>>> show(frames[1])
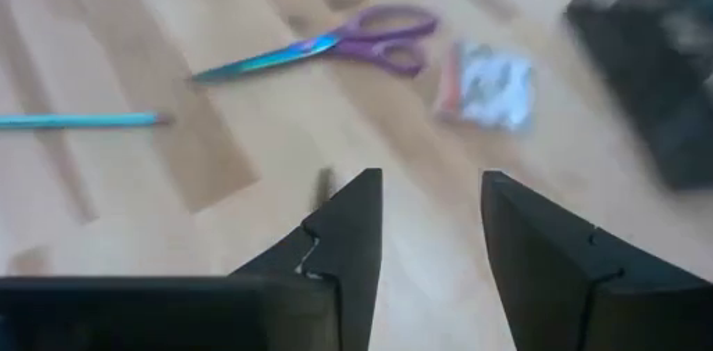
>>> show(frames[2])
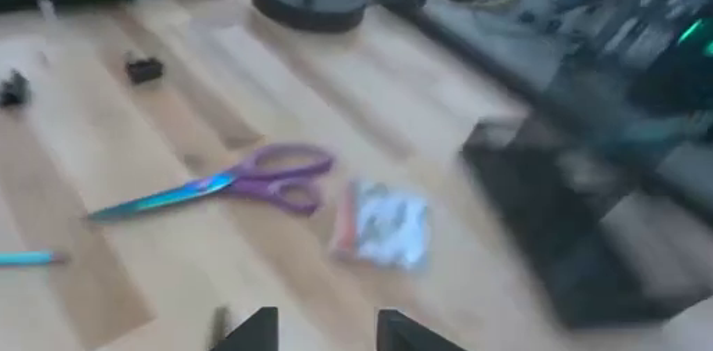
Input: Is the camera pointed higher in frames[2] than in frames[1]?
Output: yes
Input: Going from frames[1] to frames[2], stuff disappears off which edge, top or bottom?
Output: bottom
